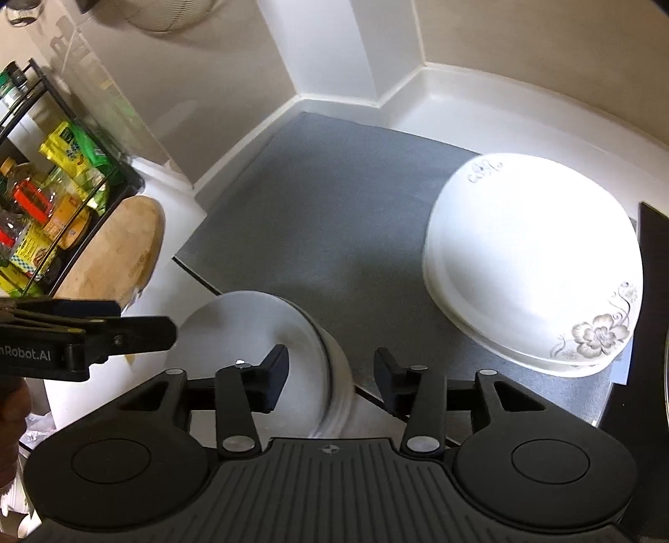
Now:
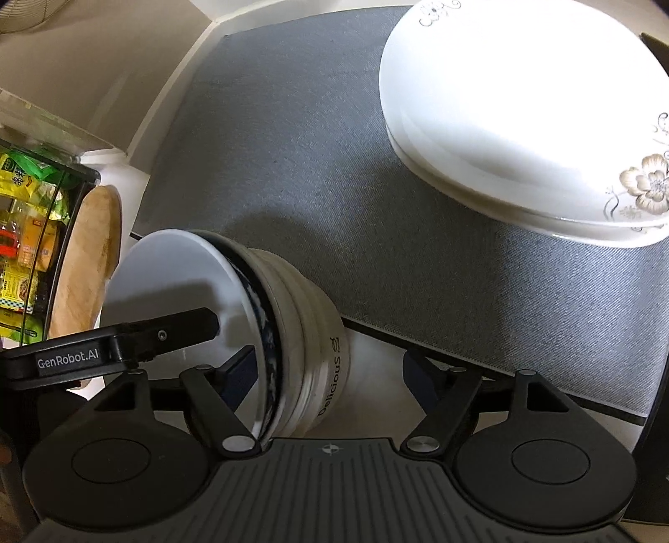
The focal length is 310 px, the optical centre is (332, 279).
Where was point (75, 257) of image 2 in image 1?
[103, 251]
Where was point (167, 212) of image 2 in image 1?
[216, 253]
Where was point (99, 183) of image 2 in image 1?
[143, 192]
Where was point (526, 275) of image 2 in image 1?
hidden
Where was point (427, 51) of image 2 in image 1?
[466, 201]
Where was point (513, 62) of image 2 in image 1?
[527, 222]
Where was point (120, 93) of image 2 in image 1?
[206, 130]
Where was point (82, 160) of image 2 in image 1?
[134, 163]
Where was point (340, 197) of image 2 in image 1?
[372, 297]
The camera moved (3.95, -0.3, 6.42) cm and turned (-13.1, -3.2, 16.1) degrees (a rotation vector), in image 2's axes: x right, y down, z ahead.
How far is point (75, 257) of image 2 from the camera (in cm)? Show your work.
Match in image 1: (103, 251)
Lens distortion: too large to triangulate
Depth ~ 39.4 cm
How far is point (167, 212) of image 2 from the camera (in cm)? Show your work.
Match in image 1: (216, 253)
Lens distortion: too large to triangulate
Depth ~ 29.1 cm
